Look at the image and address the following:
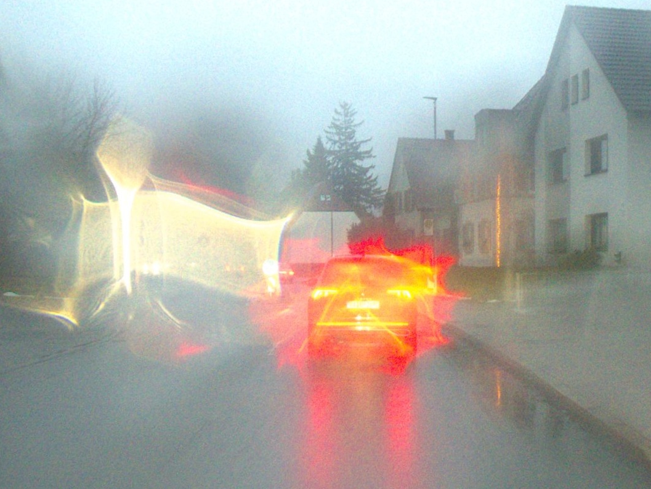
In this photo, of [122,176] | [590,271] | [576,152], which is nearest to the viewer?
[590,271]

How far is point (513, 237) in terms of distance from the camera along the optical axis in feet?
168

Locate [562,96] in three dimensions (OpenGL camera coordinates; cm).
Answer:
(997, 595, -4126)

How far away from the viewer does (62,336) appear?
74.0 ft

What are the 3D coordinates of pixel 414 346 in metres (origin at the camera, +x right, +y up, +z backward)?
(1.39, -1.52, -15.41)

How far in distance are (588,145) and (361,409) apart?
26.0 meters

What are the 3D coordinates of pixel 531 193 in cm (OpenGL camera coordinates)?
(1077, 254, -5135)

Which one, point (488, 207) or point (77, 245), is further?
point (488, 207)

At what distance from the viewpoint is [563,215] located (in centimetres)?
4139

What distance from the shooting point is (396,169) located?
253ft

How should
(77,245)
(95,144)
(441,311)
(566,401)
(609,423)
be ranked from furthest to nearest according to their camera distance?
1. (95,144)
2. (77,245)
3. (441,311)
4. (566,401)
5. (609,423)

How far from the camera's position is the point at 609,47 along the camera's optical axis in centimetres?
3721

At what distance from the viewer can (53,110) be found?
172 ft

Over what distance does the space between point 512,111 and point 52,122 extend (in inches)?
955

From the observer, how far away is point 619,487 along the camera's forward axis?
270 inches

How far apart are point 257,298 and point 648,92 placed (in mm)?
16451

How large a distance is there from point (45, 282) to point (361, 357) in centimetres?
2905

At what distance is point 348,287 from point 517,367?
290cm

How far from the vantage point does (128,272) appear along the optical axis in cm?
5573

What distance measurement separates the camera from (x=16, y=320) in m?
28.0

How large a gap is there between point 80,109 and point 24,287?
1563 centimetres
